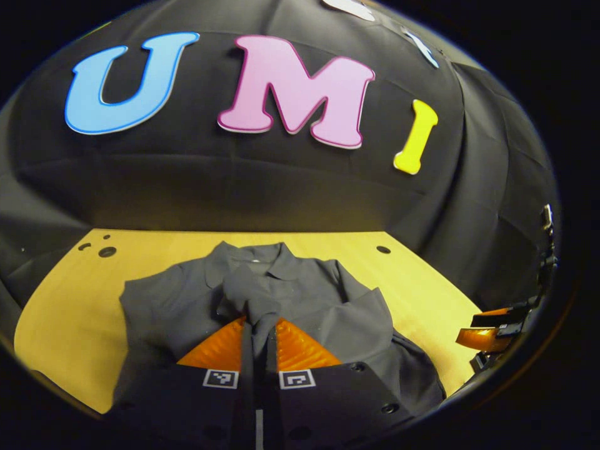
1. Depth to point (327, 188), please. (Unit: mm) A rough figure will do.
549 mm
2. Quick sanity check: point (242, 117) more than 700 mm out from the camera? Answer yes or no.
No
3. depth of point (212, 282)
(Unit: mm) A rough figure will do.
351 mm
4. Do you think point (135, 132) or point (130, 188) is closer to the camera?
Point (135, 132)
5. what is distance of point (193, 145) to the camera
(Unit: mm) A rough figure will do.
360 mm
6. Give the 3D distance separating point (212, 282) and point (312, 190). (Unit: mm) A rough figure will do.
365 mm
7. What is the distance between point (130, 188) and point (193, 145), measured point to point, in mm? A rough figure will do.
212 mm
